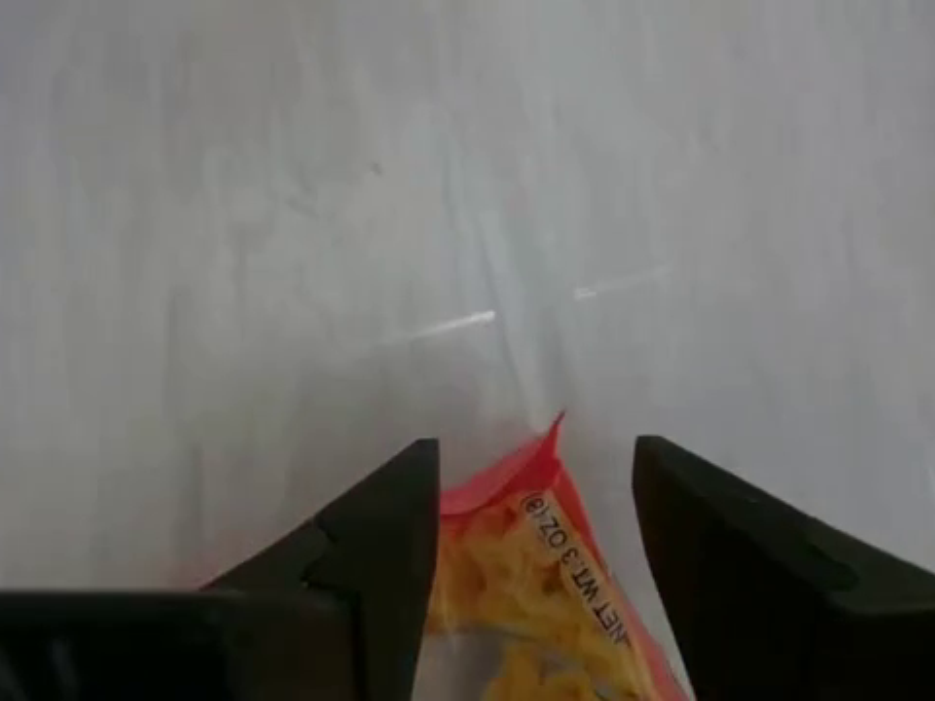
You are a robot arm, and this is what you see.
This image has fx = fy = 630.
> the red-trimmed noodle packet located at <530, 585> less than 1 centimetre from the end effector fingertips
no
